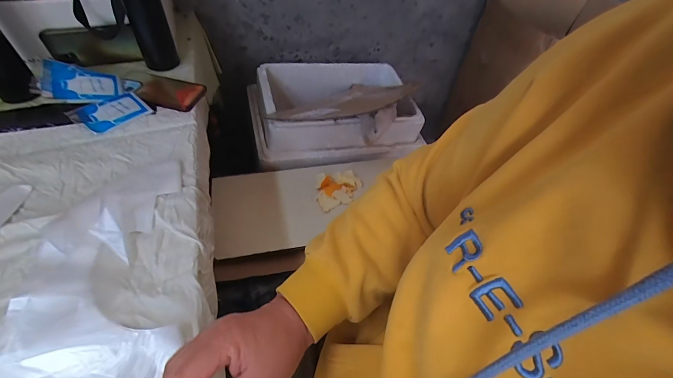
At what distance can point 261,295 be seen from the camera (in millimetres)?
693

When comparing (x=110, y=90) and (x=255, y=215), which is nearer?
(x=110, y=90)

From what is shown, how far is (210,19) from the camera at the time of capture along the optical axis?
0.811 meters

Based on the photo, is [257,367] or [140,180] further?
[140,180]

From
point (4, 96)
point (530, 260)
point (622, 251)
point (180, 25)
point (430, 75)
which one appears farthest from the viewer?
point (430, 75)

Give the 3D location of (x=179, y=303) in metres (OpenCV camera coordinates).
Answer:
(-0.174, 0.127, 0.356)

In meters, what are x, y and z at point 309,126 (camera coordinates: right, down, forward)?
(-0.065, -0.153, 0.781)

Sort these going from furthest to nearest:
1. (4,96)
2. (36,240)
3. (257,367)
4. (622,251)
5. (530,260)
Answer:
(4,96)
(36,240)
(257,367)
(530,260)
(622,251)

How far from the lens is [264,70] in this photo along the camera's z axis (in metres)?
0.878

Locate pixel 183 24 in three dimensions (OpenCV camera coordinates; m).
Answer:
(-0.371, -0.400, 0.778)

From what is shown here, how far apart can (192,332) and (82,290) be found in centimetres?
12.5

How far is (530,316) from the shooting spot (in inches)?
6.56

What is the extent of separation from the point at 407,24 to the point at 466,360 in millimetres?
1066

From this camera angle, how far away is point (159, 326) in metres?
0.341

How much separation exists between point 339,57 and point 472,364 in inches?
39.09

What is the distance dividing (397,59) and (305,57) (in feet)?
1.018

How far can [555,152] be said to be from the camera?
17.3cm

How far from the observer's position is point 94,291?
0.348 metres

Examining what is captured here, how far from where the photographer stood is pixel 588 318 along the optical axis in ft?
0.433

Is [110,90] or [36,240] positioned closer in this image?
[36,240]

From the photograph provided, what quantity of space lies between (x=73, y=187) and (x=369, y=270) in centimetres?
42.8

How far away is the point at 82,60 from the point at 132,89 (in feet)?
0.468

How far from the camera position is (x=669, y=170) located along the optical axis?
13.6 cm
